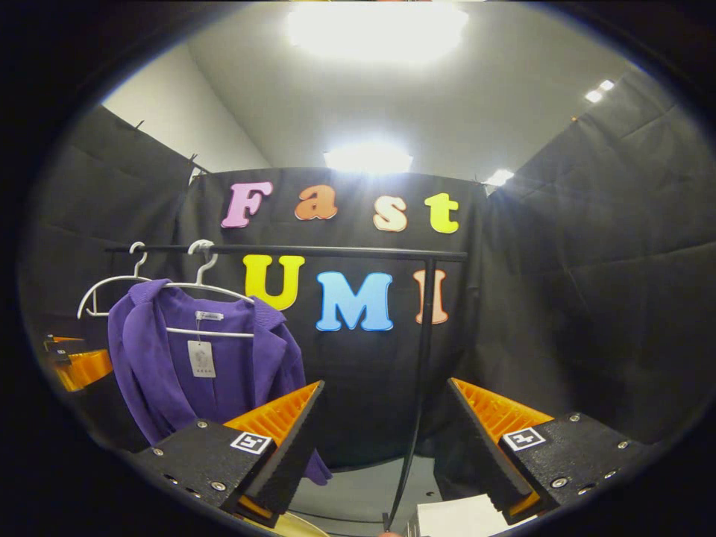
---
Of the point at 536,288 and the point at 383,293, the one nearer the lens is the point at 536,288.
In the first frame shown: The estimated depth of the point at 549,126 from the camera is 1689 mm.
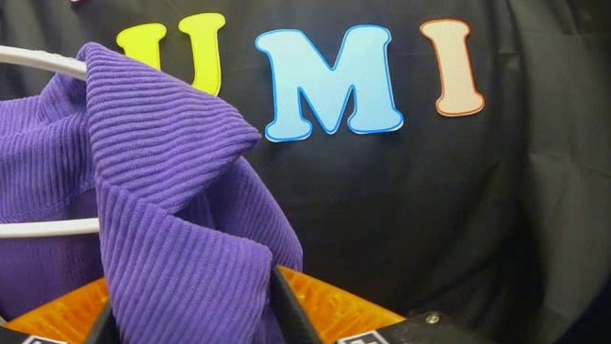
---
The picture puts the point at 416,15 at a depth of 730 mm.
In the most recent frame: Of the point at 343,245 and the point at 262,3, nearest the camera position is the point at 262,3.
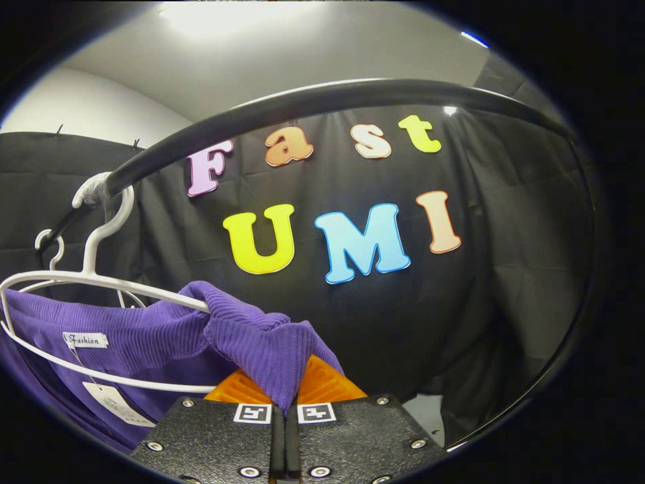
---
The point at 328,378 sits 95 mm from the camera.
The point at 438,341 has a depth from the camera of 781 mm.
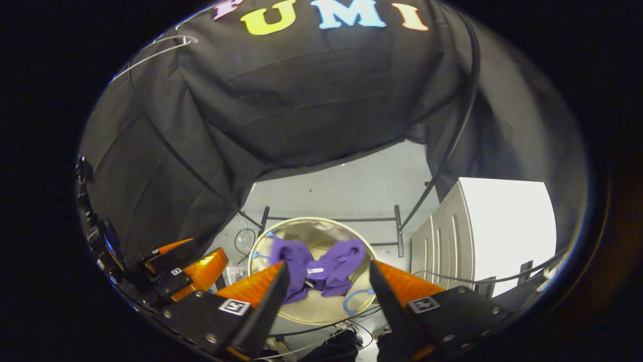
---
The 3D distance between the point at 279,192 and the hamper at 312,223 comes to 734 mm.
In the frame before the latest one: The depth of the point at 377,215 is 844 mm.
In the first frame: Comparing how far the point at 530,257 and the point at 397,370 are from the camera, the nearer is the point at 530,257.
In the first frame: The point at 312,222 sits 1243 mm from the camera.
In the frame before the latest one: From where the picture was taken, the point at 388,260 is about 823 mm away.
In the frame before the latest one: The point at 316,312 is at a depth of 789 mm.
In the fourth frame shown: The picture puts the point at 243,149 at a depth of 1069 mm.
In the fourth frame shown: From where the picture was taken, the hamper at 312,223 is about 479 mm away.
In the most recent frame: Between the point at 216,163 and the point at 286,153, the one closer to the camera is the point at 216,163.
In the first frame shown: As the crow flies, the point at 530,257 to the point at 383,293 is 695 mm.
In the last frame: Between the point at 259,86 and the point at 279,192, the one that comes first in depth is the point at 259,86.
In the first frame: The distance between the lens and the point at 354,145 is 3012 mm.
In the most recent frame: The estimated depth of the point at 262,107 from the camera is 860 mm.
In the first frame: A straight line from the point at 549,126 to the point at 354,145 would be 2692 mm long.
